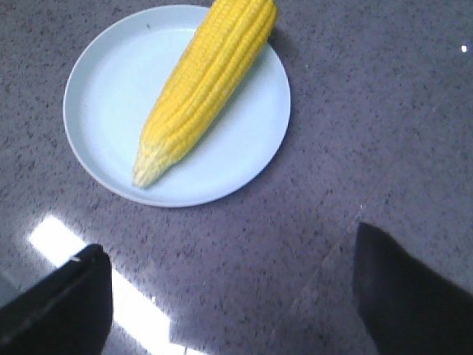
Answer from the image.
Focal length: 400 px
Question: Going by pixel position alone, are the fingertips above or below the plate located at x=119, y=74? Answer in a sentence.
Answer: In the image, the fingertips are below the plate located at x=119, y=74.

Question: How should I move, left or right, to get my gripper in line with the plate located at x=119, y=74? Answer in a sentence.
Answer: Compared with the jaws, the plate is off to the left.

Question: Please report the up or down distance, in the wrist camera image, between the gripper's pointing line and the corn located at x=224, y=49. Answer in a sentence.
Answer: In the tool frame, the up-or-down offset from the tool line to the corn is 0.04 meters up.

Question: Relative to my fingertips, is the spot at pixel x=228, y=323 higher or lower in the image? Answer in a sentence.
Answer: In the image, the spot at pixel x=228, y=323 appears lower than the fingertips.

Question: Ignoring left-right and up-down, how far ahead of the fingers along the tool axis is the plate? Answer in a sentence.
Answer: The approach depth from the fingertips to the plate is about 0.26 meters.

